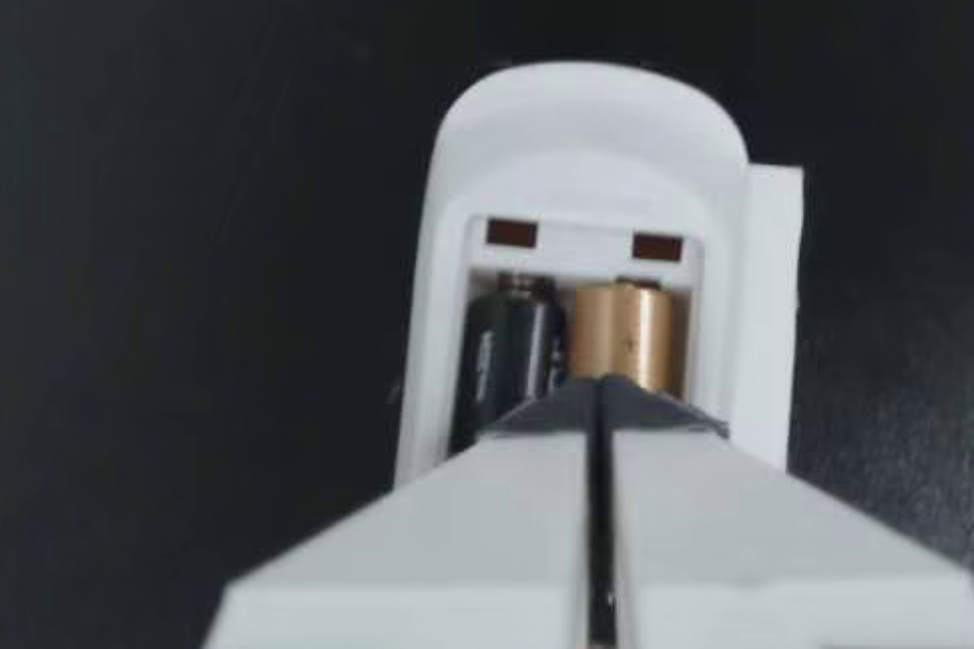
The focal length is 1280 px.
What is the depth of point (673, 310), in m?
0.179
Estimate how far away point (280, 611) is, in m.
0.066
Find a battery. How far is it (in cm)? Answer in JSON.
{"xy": [511, 350], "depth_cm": 17.3}
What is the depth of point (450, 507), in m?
0.082
